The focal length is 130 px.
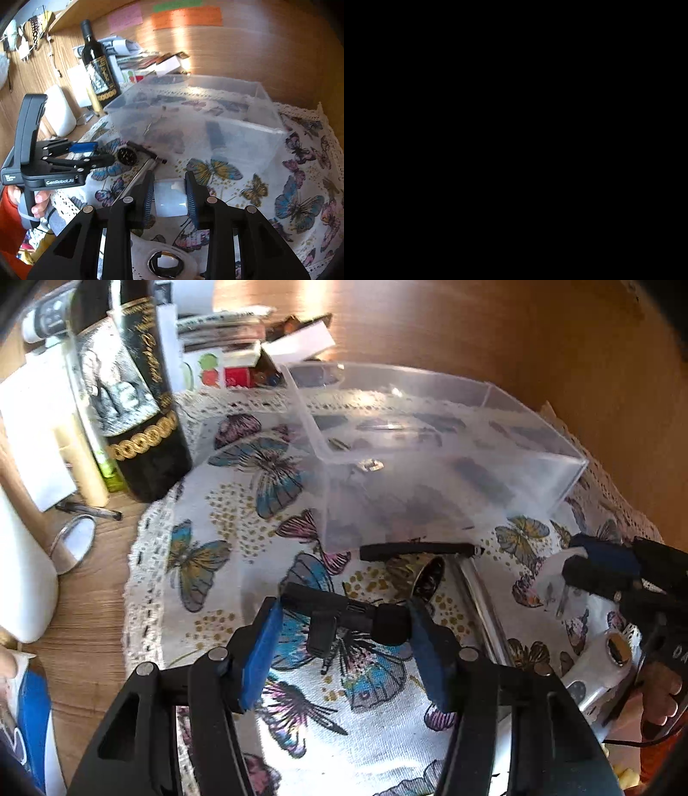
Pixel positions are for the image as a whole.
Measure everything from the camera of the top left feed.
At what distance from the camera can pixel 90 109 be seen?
1.337 feet

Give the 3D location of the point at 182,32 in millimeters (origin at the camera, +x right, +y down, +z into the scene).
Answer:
(37, -318, 282)

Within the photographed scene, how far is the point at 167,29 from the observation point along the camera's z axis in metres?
0.29

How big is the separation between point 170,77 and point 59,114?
1.078 feet

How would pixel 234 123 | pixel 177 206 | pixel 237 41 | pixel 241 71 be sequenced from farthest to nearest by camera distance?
pixel 241 71 → pixel 237 41 → pixel 234 123 → pixel 177 206

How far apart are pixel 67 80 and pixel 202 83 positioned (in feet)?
1.41

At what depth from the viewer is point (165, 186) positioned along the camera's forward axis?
4.21 inches

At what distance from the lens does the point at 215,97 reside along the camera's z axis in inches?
12.16

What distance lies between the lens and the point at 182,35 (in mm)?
290

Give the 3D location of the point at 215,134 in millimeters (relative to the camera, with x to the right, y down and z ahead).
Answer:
(55, -10, 151)

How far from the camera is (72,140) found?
0.30 m

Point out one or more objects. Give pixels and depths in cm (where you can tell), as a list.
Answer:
- clear bin [247, 137]
- white block [170, 199]: 10.4 cm

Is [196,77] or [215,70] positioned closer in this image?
[196,77]

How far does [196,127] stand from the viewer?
153 mm

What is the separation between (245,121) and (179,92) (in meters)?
0.18

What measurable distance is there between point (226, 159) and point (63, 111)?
0.42 meters

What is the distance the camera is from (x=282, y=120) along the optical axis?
220 mm

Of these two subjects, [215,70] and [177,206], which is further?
[215,70]
